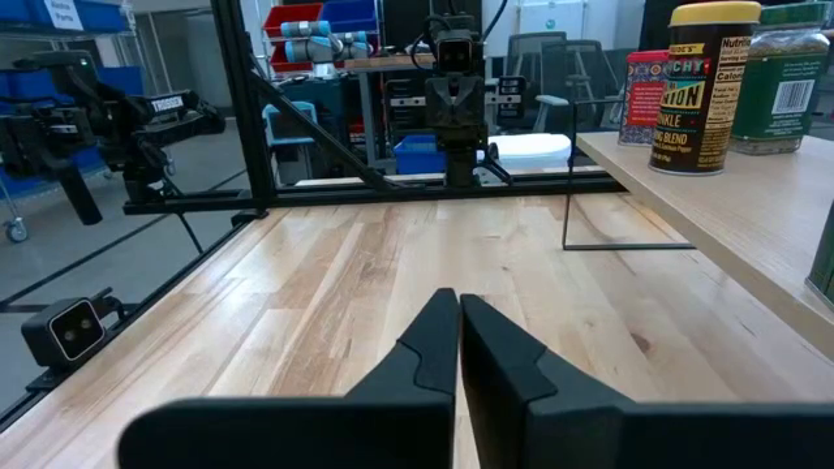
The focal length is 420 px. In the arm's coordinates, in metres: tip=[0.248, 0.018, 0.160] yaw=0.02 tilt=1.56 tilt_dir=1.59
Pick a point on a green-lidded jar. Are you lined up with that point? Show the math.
Green-lidded jar: pixel (789, 46)
Where the gripper would land if it went straight down: below the image
Error right in the image ≈ 0.265 m
Error up in the image ≈ 0.240 m
Image right, in the arm's axes = (cos(yaw), sin(yaw)) = (cos(0.02), sin(0.02)) = (1.000, 0.020)
Image up, in the arm's axes = (-sin(yaw), cos(yaw)) = (-0.020, 1.000)
Move = error right × image right + error up × image up = 0.265 × (1.000, 0.020) + 0.240 × (-0.020, 1.000) = (0.260, 0.245) m
New position = tip + move = (0.248, 0.018) + (0.260, 0.245) = (0.508, 0.263) m
Distance to move = √(0.260² + 0.245²) = 0.357 m
Lined up (within 0.02 m)? 0.357 ≥ 0.02, so no
